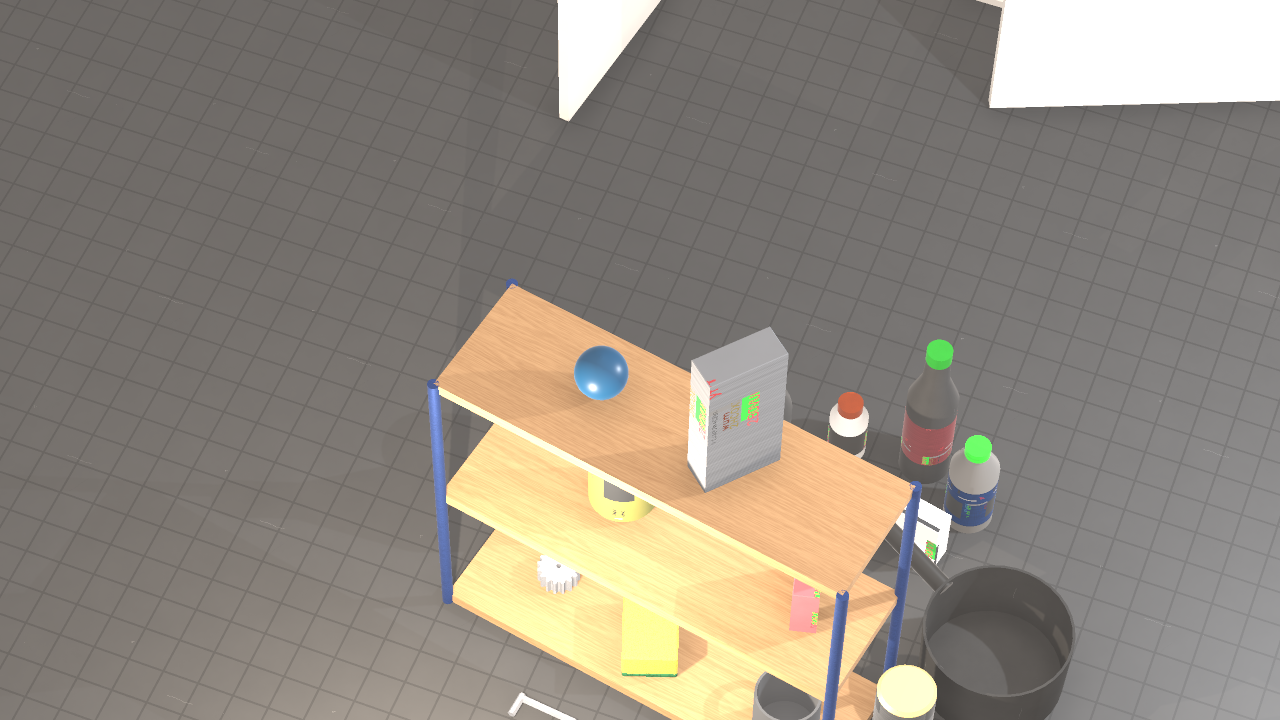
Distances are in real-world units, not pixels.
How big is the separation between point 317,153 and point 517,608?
0.723m

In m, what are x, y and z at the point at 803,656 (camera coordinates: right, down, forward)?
(0.174, 0.315, 3.610)

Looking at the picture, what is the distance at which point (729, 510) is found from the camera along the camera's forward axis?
136.39 inches

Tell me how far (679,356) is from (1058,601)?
22.96 inches

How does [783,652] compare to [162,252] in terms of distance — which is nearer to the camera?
[783,652]

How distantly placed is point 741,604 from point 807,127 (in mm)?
875

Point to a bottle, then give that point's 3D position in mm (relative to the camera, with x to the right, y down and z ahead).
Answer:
(972,486), at (380, 145, 3886)

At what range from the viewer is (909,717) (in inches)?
145.30

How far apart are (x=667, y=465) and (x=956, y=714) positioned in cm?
52.9

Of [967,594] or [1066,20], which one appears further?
[1066,20]

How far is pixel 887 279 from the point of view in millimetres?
4176

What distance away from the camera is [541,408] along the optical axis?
139.13 inches

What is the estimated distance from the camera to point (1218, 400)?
4078 millimetres

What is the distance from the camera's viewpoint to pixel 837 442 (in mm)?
3991

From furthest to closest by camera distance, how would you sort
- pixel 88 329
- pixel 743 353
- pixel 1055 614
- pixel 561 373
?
pixel 88 329 > pixel 1055 614 > pixel 561 373 > pixel 743 353

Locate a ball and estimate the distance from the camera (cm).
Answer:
[601, 372], 349.8 cm

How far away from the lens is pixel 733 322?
13.570ft

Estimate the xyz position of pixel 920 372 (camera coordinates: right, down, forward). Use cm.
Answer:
(33.8, 1.5, 409.7)

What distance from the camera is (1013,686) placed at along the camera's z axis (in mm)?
3845
